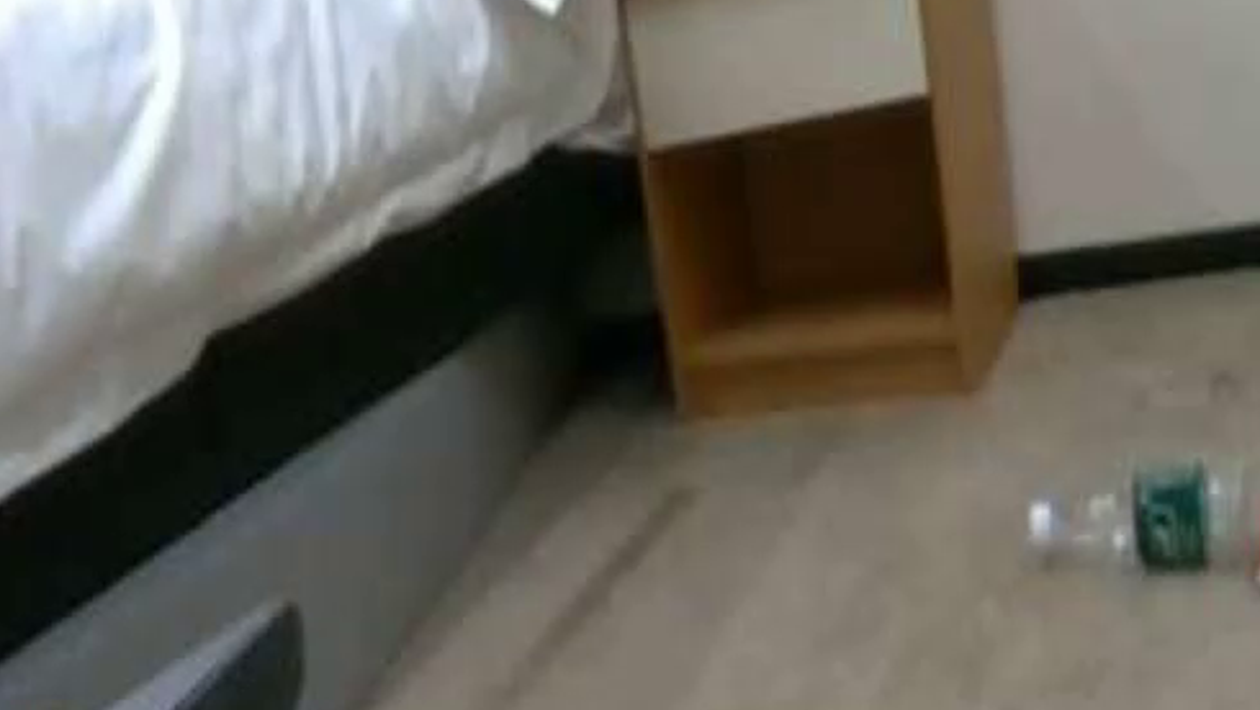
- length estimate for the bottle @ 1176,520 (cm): 17.4
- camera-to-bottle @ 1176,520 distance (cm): 102.4
